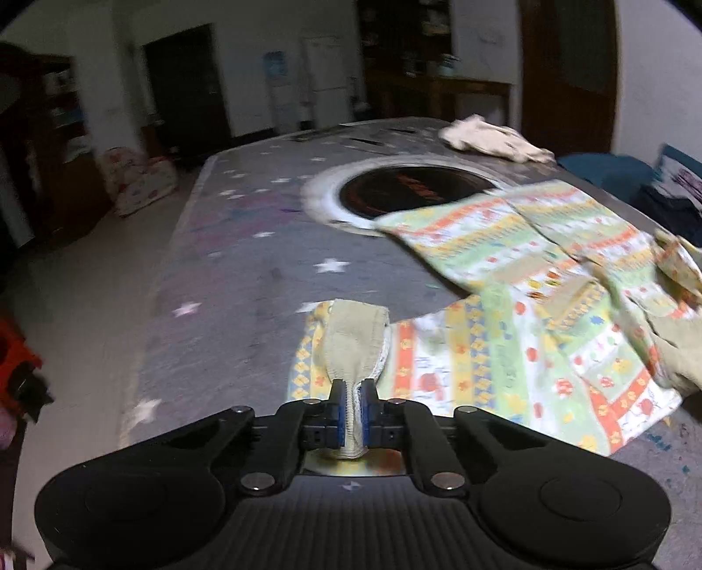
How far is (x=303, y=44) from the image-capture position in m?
3.237

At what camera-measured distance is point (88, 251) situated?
7.128 feet

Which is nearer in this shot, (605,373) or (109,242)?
(605,373)

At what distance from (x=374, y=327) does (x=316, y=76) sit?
4.578 m

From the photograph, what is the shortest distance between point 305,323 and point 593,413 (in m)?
0.206

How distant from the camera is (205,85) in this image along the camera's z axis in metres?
3.437

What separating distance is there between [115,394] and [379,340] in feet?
4.371

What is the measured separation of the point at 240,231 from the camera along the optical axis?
0.380 metres

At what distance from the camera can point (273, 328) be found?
9.53 inches

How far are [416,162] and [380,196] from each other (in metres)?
0.168

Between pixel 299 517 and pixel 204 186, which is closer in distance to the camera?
pixel 299 517

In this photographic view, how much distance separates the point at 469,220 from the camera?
0.331 m

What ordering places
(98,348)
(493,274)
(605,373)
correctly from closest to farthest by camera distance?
(605,373) → (493,274) → (98,348)

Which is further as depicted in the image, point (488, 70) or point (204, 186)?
point (488, 70)

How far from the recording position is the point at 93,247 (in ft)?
7.247

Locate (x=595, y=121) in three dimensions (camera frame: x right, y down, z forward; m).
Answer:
(1.612, -1.241, 1.440)

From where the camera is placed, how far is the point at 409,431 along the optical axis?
0.281 ft

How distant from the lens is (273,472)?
2.48 inches

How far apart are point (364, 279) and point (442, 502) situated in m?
0.232

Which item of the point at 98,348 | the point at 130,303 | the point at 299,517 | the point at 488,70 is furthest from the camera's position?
the point at 488,70

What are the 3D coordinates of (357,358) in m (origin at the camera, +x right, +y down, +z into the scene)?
(0.002, 0.027, 0.174)

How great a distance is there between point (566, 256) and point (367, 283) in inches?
7.90

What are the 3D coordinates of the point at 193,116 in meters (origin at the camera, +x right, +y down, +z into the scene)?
(-2.262, -2.710, 3.626)
